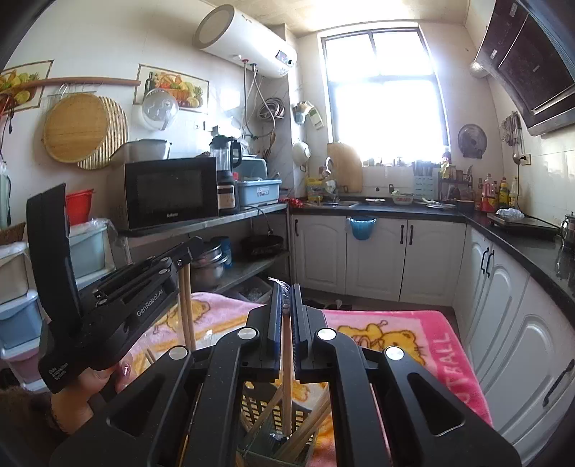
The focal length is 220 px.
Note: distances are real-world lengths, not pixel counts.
the spot at column 334, row 222 to the spot at column 204, row 112 dist: 120 cm.
the spot at column 436, row 99 to the spot at column 205, row 74 dist: 198 cm.
the spot at column 171, row 147 to the spot at column 225, row 93 dist: 67 cm.
